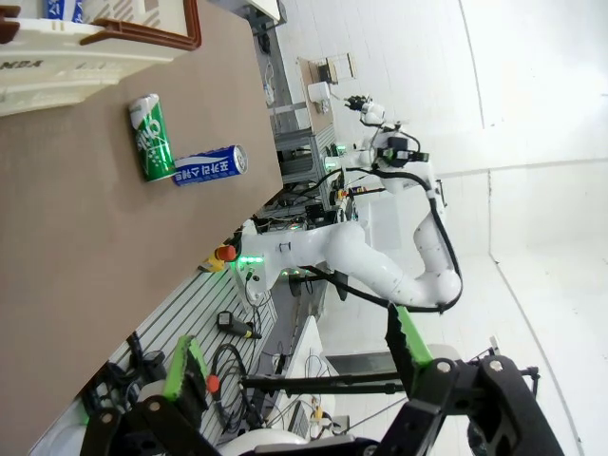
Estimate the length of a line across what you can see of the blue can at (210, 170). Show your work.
Physical size: about 5.0 cm
Opposite edges: (207, 152), (212, 180)
Size in the image = sqrt((212 - 207)^2 + (180 - 152)^2) = 28 px
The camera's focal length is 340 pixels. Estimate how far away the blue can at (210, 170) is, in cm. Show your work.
Depth = focal length * physical size / size in the image = 340 * 5.0 / 28 = 60.7 cm
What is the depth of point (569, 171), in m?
3.302
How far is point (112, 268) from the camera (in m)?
0.426
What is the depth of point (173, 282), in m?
0.558
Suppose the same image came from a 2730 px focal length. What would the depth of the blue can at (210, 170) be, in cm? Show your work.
Depth = focal length * physical size / size in the image = 2730 * 5.0 / 28 = 487.5 cm
